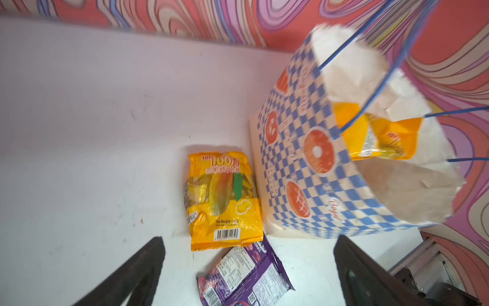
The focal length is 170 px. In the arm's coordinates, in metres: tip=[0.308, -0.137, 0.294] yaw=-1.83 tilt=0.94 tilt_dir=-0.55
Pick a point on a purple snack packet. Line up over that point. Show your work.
Purple snack packet: at (248, 278)
Where the gripper would land: (193, 238)
Gap right in the image ~ 0.108 m
Gap up in the image ~ -0.067 m
Image right, in the arm's axes = (cos(yaw), sin(yaw)) = (cos(-1.83), sin(-1.83)) = (-0.256, -0.967)
Image up, in the arm's axes = (-sin(yaw), cos(yaw)) = (0.967, -0.256)
Move = gap right * image right + gap up * image up = 0.108 * (-0.256, -0.967) + (-0.067) * (0.967, -0.256) = (-0.092, -0.087) m
New position = tip + move = (0.308, -0.137) + (-0.092, -0.087) = (0.216, -0.224) m
Distance to move = sqrt((-0.092)**2 + (-0.087)**2) = 0.127 m
Lined up before the move (within 0.02 m)? 0.127 >= 0.02, so no
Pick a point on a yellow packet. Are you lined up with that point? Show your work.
Yellow packet: at (221, 200)
Where the gripper would land: (193, 238)
Gap right in the image ~ 0.040 m
Gap up in the image ~ 0.057 m
Image right, in the arm's axes = (cos(yaw), sin(yaw)) = (cos(-1.83), sin(-1.83)) = (-0.256, -0.967)
Image up, in the arm's axes = (-sin(yaw), cos(yaw)) = (0.967, -0.256)
Move = gap right * image right + gap up * image up = 0.040 * (-0.256, -0.967) + 0.057 * (0.967, -0.256) = (0.045, -0.053) m
New position = tip + move = (0.308, -0.137) + (0.045, -0.053) = (0.353, -0.190) m
Distance to move = sqrt(0.045**2 + (-0.053)**2) = 0.070 m
Lined up (within 0.02 m)? 0.070 >= 0.02, so no
